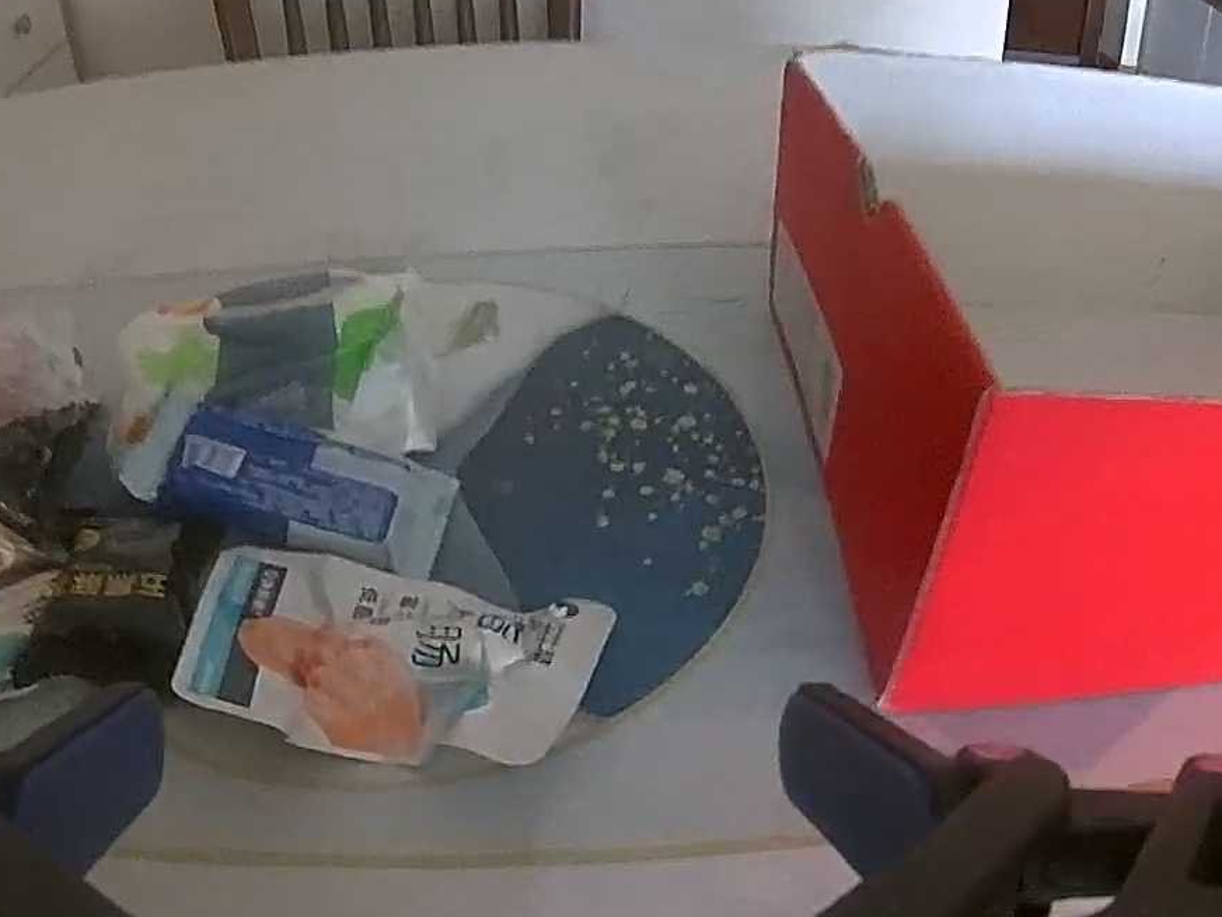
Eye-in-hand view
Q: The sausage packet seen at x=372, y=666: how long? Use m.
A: Somewhere around 0.105 m.
